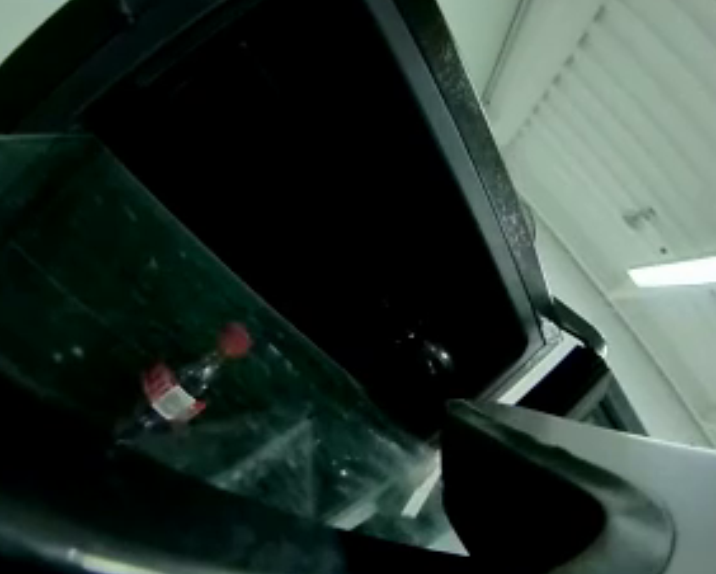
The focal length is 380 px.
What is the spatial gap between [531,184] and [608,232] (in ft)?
3.009

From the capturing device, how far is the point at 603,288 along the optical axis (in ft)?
11.521

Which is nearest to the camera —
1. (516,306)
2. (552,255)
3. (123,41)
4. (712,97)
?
(123,41)

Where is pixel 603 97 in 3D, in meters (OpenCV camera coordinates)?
(1.647, -1.217, 2.066)

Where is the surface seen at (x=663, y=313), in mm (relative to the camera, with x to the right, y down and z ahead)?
(2838, 345, 3018)

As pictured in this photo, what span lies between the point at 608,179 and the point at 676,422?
2994mm

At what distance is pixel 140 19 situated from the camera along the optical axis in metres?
0.102

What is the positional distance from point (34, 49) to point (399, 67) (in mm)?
143

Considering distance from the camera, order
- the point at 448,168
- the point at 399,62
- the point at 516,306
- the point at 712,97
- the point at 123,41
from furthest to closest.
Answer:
the point at 712,97, the point at 516,306, the point at 448,168, the point at 399,62, the point at 123,41

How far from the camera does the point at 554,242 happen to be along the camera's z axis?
3595mm

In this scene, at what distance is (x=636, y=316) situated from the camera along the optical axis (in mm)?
3432

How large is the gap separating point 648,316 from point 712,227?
160.3 centimetres

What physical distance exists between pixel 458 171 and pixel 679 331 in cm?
407.9

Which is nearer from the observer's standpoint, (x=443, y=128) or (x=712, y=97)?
(x=443, y=128)

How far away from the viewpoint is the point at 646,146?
2.036 meters

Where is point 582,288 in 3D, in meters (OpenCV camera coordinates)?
(2.277, 0.069, 3.563)

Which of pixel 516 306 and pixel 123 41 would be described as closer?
pixel 123 41

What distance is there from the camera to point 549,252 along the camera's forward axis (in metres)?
3.579

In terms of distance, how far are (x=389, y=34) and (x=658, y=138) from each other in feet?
8.862

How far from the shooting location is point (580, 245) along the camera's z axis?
11.580 feet

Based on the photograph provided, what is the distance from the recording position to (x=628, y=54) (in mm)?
1640

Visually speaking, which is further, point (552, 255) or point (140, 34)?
point (552, 255)

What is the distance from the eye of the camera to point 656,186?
2.202m
